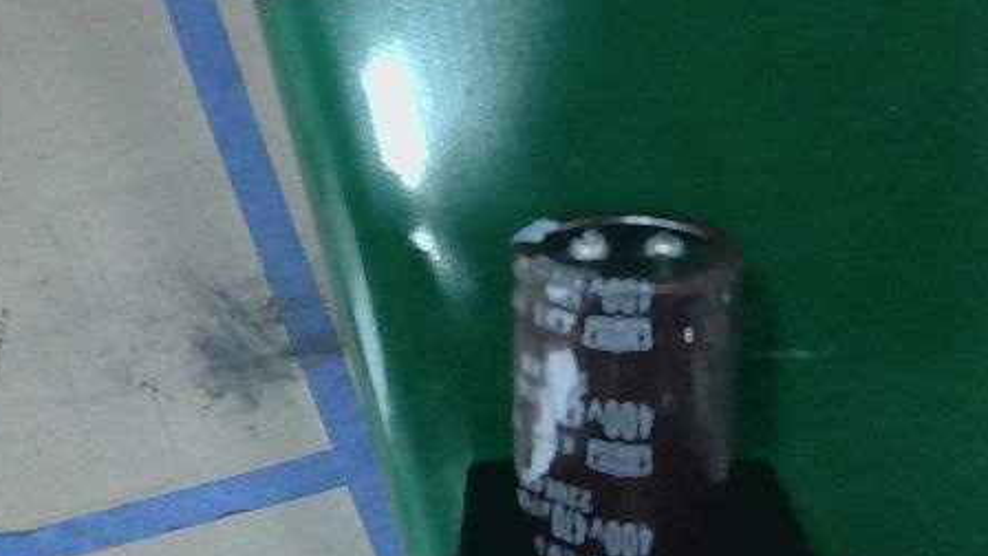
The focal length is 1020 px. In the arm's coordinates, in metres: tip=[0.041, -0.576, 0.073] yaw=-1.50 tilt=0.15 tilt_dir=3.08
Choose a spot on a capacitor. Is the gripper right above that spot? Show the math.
Capacitor: pixel (627, 298)
Going straight down, the gripper lands at: (616, 526)
Error right in the picture ≈ 0.000 m
Error up in the picture ≈ 0.048 m
Picture right, in the arm's axes = (cos(yaw), sin(yaw)) = (cos(-1.50), sin(-1.50)) = (0.071, -0.997)
Picture up, in the arm's axes = (-sin(yaw), cos(yaw)) = (0.997, 0.071)
Move = error right · picture right + error up · picture up = 0.000 · (0.071, -0.997) + 0.048 · (0.997, 0.071) = (0.048, 0.003) m
New position = tip + move = (0.041, -0.576) + (0.048, 0.003) = (0.089, -0.573) m
Distance to move = √(0.048² + 0.003²) = 0.048 m
Lined up (within 0.02 m)? 0.048 ≥ 0.02, so no
